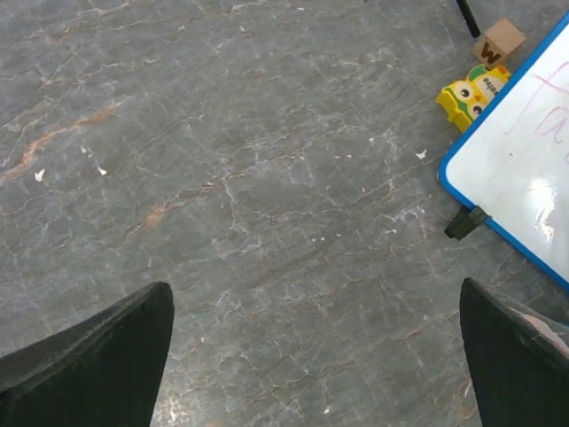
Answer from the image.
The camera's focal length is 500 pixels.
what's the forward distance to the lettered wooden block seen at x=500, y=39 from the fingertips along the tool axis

I'd say 334 millimeters.

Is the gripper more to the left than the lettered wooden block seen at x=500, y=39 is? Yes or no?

Yes.

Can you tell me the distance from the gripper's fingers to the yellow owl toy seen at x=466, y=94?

About 344 millimeters.

